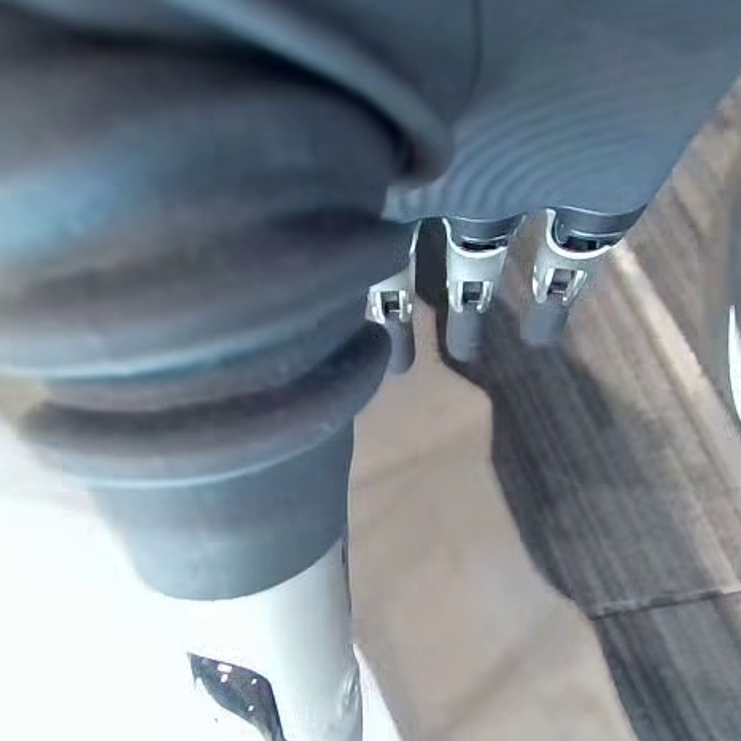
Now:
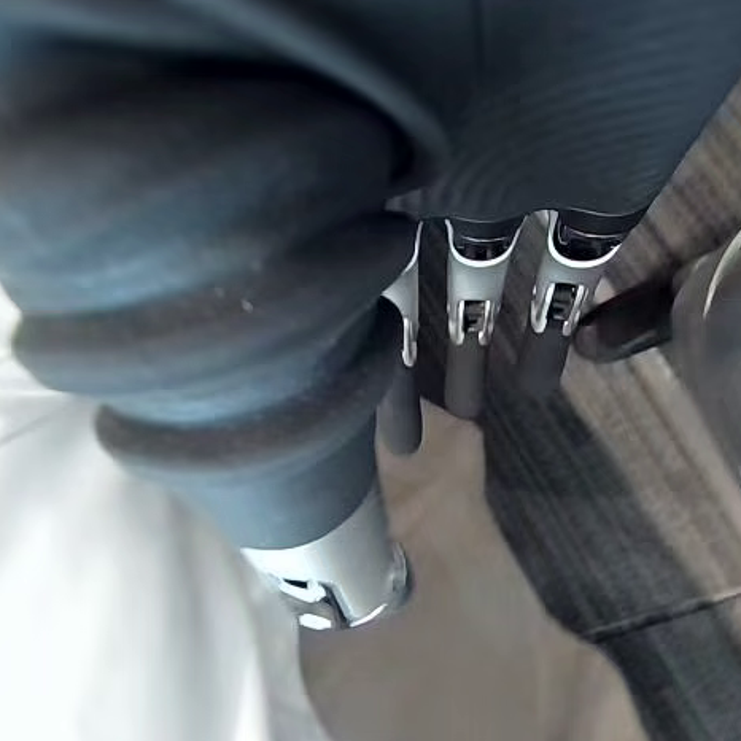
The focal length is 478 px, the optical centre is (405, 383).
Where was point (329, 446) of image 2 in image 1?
on the gripper
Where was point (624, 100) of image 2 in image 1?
on the gripper
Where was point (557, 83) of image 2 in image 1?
on the gripper
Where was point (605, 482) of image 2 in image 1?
[623, 466]
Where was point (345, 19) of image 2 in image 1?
on the gripper
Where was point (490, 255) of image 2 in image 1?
on the gripper
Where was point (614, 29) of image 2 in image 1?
on the gripper
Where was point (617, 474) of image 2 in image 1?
[636, 460]
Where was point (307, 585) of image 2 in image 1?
on the gripper
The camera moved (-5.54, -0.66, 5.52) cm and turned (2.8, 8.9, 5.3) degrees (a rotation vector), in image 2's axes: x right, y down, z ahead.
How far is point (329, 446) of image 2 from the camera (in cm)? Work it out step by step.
Match in image 1: it moves with the camera, so can't triangulate
Depth: about 6.4 cm
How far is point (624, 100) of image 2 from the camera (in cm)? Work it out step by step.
Match in image 1: it moves with the camera, so can't triangulate
Depth: about 6.9 cm
